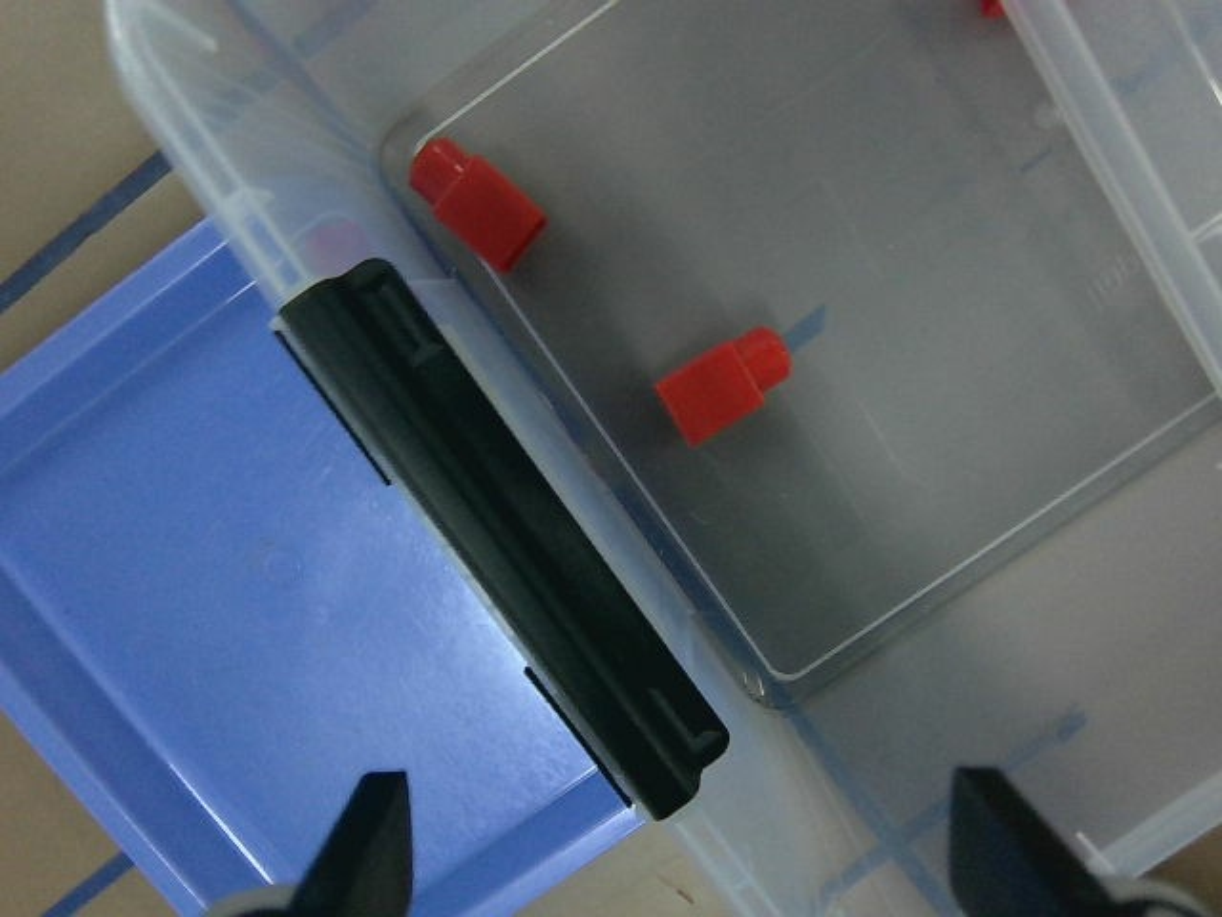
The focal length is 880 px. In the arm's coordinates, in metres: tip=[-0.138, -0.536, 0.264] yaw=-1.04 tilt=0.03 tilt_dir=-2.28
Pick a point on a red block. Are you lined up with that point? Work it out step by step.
Red block: at (478, 201)
Spot straight below the gripper: (636, 507)
Gap right in the picture ≈ -0.066 m
Gap up in the picture ≈ 0.136 m
Picture right, in the arm's axes = (cos(yaw), sin(yaw)) = (cos(-1.04), sin(-1.04)) = (0.506, -0.862)
Picture up, in the arm's axes = (-sin(yaw), cos(yaw)) = (0.862, 0.506)
Move = gap right × picture right + gap up × picture up = -0.066 × (0.506, -0.862) + 0.136 × (0.862, 0.506) = (0.084, 0.126) m
New position = tip + move = (-0.138, -0.536) + (0.084, 0.126) = (-0.054, -0.410) m
Length of the move = √(0.084² + 0.126²) = 0.151 m
Lined up (within 0.02 m)? 0.151 ≥ 0.02, so no
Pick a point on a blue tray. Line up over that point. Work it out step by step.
Blue tray: at (239, 629)
Spot straight below the gripper: (636, 507)
Gap right in the picture ≈ -0.191 m
Gap up in the picture ≈ -0.057 m
Picture right, in the arm's axes = (cos(yaw), sin(yaw)) = (cos(-1.04), sin(-1.04)) = (0.506, -0.862)
Picture up, in the arm's axes = (-sin(yaw), cos(yaw)) = (0.862, 0.506)
Move = gap right × picture right + gap up × picture up = -0.191 × (0.506, -0.862) + (-0.057) × (0.862, 0.506) = (-0.146, 0.136) m
New position = tip + move = (-0.138, -0.536) + (-0.146, 0.136) = (-0.284, -0.400) m
Length of the move = √((-0.146)² + 0.136²) = 0.200 m
Lined up before moving (within 0.02 m)? 0.200 ≥ 0.02, so no
